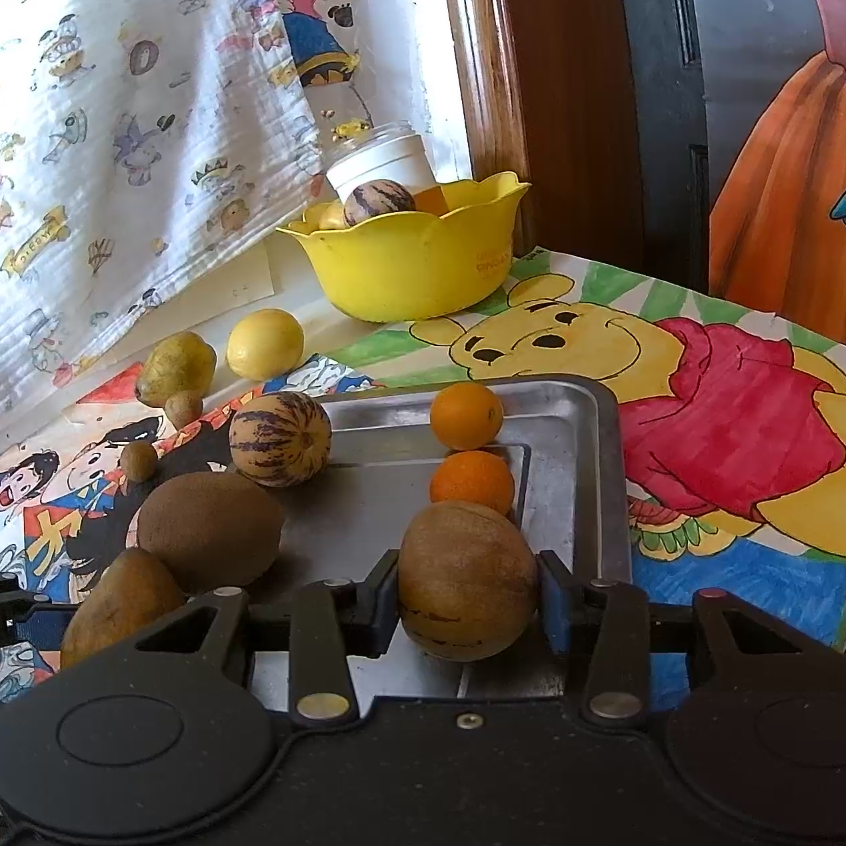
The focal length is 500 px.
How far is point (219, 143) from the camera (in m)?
0.340
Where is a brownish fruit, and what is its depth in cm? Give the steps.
Location: (466, 567)
Opposite edges: (398, 581), (536, 581)
Span in the image = 536 - 398 = 138 px
Real span ≈ 3.6 cm
Distance = focal length · real span / span in the image = 500 · 3.6 / 138 = 13.0 cm
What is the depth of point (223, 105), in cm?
32.6
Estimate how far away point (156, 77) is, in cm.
28.3
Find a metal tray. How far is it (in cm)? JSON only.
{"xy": [559, 441], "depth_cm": 23.7}
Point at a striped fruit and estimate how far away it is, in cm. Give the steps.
Location: (281, 435)
Opposite edges: (280, 392), (280, 487)
Span in the image = 487 - 392 = 95 px
Real span ≈ 4.6 cm
Distance = focal length · real span / span in the image = 500 · 4.6 / 95 = 24.2 cm
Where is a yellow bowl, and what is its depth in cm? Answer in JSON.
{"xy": [396, 267], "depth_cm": 34.1}
